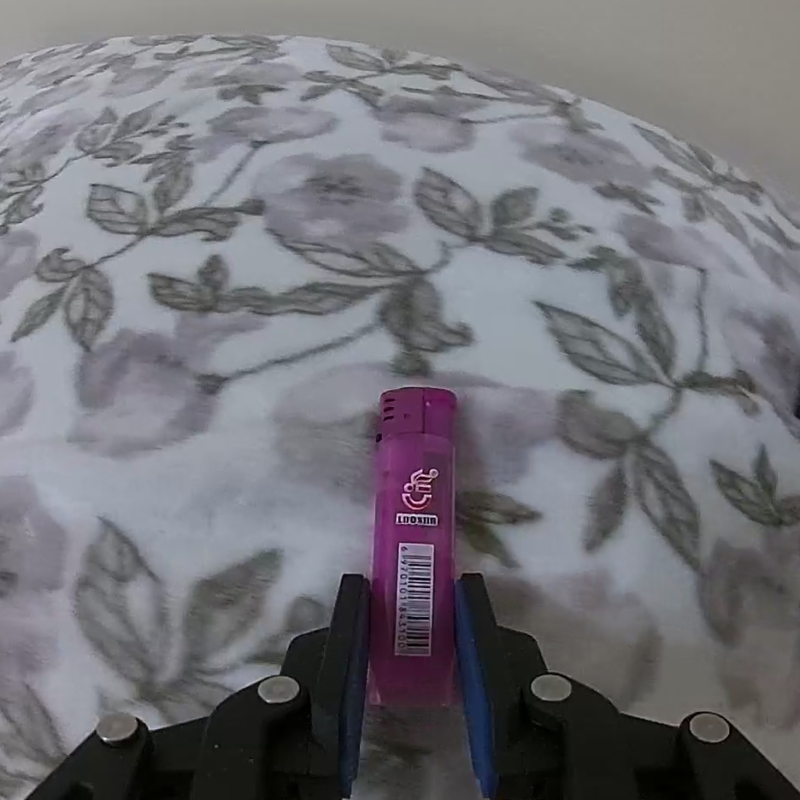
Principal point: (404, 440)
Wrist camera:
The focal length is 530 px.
Question: Write the position of the translucent purple lighter relative to the camera as x, y, z, in centimetres, using the axes x right, y up, z backward.
Answer: [0.2, -1.9, -12.2]

